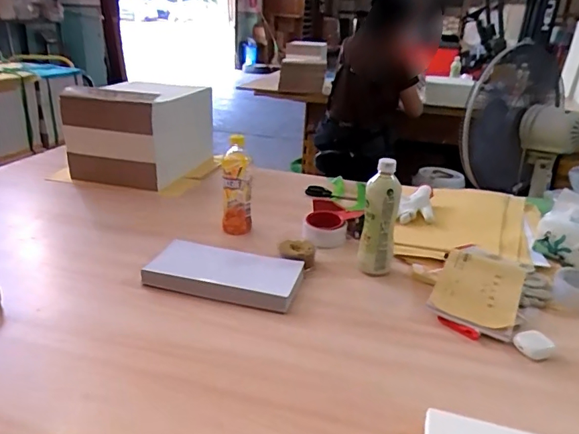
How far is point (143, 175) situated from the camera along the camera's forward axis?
126.3cm

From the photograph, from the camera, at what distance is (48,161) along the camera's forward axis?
1480mm

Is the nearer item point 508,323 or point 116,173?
point 508,323

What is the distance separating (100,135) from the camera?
1.285 metres

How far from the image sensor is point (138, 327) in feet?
2.390

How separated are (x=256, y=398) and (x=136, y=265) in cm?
39.5

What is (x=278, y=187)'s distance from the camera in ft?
4.256

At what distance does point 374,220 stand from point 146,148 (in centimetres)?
72.4

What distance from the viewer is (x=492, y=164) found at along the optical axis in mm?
1438

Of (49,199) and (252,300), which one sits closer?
(252,300)

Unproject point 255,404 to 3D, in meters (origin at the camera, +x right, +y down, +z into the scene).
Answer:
(-0.042, 0.233, 0.592)

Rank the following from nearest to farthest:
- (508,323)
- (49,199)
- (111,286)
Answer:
(508,323)
(111,286)
(49,199)

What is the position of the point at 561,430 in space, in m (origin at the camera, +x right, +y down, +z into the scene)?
(0.330, 0.260, 0.577)

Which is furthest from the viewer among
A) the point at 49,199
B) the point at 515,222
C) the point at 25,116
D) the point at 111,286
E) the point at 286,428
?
the point at 25,116

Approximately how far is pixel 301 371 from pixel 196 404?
14.5 cm

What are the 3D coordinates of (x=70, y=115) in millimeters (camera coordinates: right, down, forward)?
(-589, -273, 1281)

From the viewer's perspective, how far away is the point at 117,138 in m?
1.275

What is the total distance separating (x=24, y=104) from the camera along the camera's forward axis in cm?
236.3

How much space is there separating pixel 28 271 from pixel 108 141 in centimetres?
52.0

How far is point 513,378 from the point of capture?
25.58 inches

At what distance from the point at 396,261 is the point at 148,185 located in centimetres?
69.8

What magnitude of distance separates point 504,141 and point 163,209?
3.249 ft

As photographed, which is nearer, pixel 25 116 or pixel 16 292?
pixel 16 292
